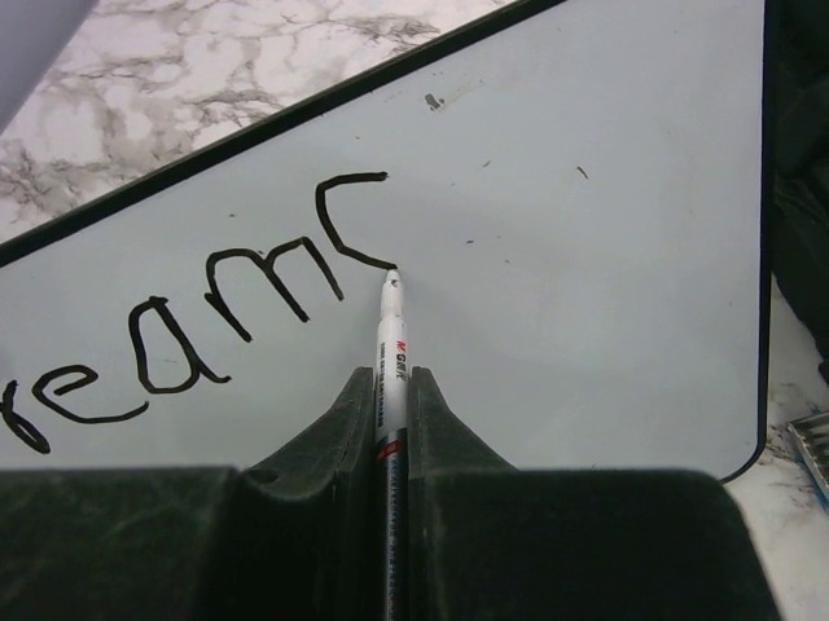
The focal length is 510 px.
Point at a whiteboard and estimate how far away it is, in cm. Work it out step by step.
Pixel: (565, 210)
Opposite edges: (20, 238), (759, 238)
Size in the image = 759 - 20 = 739 px
Actual size ≈ 26.5 cm
Distance = focal length × actual size / size in the image = 510 × 26.5 / 739 = 18.3 cm
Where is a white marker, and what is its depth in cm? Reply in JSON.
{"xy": [393, 368], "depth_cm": 14.1}
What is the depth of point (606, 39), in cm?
15.9
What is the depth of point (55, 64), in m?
0.589
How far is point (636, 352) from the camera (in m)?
0.226
